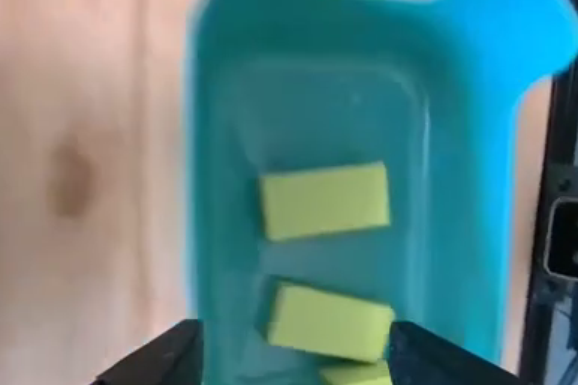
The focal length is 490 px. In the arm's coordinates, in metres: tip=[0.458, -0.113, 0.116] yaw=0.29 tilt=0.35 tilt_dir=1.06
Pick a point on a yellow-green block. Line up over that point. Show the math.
Yellow-green block: pixel (325, 201)
Spot straight below the gripper: (216, 273)
Error right in the image ≈ 0.049 m
Error up in the image ≈ 0.034 m
Image right, in the arm's axes = (cos(yaw), sin(yaw)) = (cos(0.29), sin(0.29)) = (0.958, 0.286)
Image up, in the arm's axes = (-sin(yaw), cos(yaw)) = (-0.286, 0.958)
Move = error right × image right + error up × image up = 0.049 × (0.958, 0.286) + 0.034 × (-0.286, 0.958) = (0.037, 0.047) m
Target = tip + move = (0.458, -0.113) + (0.037, 0.047) = (0.495, -0.066) m
Length of the move = √(0.037² + 0.047²) = 0.060 m
Already lined up (within 0.02 m)? 0.060 ≥ 0.02, so no
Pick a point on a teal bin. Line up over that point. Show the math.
Teal bin: pixel (342, 78)
Spot straight below the gripper: (216, 273)
Error right in the image ≈ 0.061 m
Error up in the image ≈ 0.092 m
Image right, in the arm's axes = (cos(yaw), sin(yaw)) = (cos(0.29), sin(0.29)) = (0.958, 0.286)
Image up, in the arm's axes = (-sin(yaw), cos(yaw)) = (-0.286, 0.958)
Move = error right × image right + error up × image up = 0.061 × (0.958, 0.286) + 0.092 × (-0.286, 0.958) = (0.032, 0.106) m
Target = tip + move = (0.458, -0.113) + (0.032, 0.106) = (0.490, -0.007) m
Length of the move = √(0.032² + 0.106²) = 0.111 m
Already lined up (within 0.02 m)? 0.111 ≥ 0.02, so no
